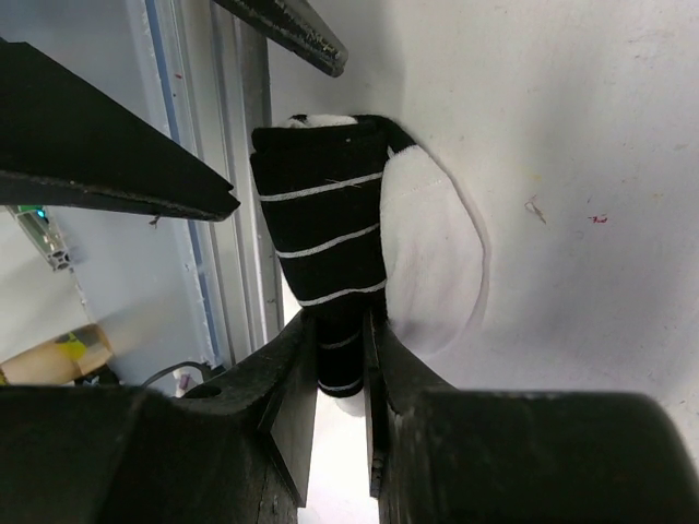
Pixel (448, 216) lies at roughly 11.9 cm from the camera.
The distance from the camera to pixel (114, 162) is 10.0 cm.
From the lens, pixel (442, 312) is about 12.7 cm away.
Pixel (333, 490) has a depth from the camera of 27.2 cm.
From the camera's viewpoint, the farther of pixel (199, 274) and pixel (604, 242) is pixel (199, 274).
